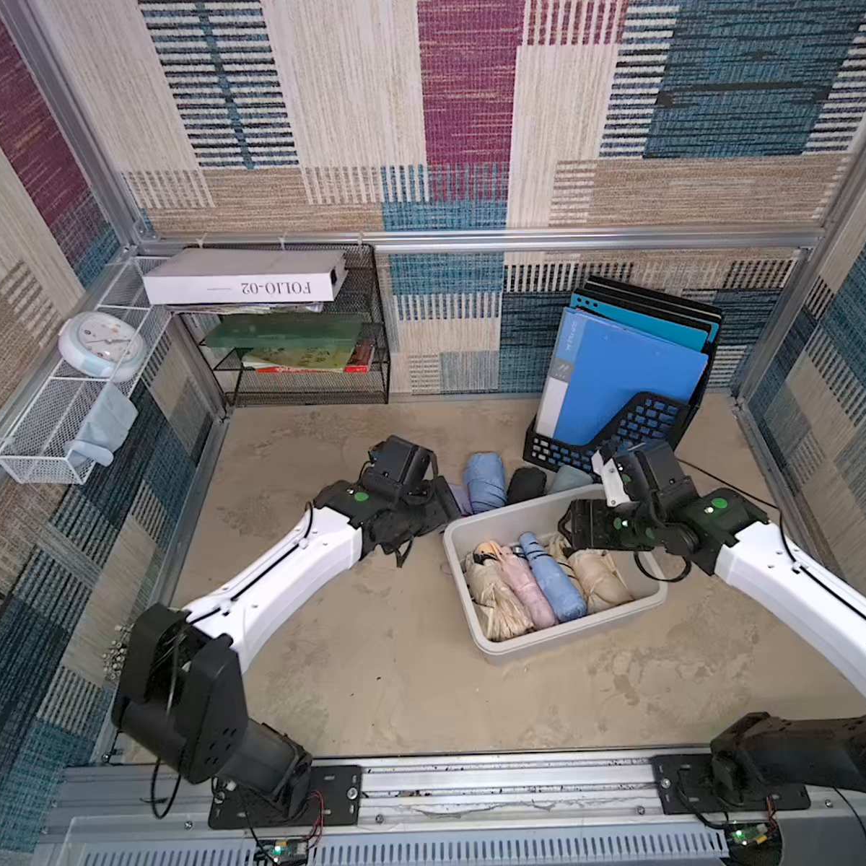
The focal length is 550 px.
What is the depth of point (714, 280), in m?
1.06
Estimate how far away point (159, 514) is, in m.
1.03
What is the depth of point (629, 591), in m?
0.89
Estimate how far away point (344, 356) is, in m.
1.03
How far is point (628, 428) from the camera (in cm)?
93.0
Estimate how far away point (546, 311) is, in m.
1.11
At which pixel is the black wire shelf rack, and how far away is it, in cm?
(333, 352), 103.8 cm
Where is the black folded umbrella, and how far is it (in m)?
(527, 482), 1.063 m
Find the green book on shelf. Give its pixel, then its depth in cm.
(230, 330), 99.4 cm
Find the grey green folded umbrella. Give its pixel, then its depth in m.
(566, 477), 1.051 m
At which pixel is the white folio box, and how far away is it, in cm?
(191, 276), 81.2 cm
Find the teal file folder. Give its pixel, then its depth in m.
(693, 331), 0.893 m
